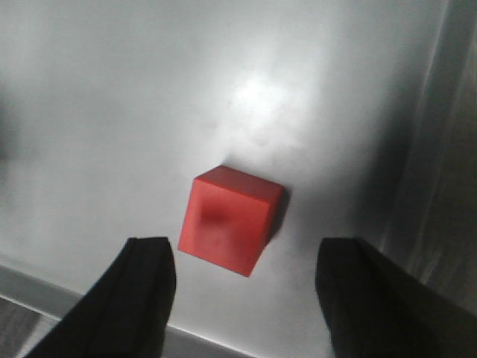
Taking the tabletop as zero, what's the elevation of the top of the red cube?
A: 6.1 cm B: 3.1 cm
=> B
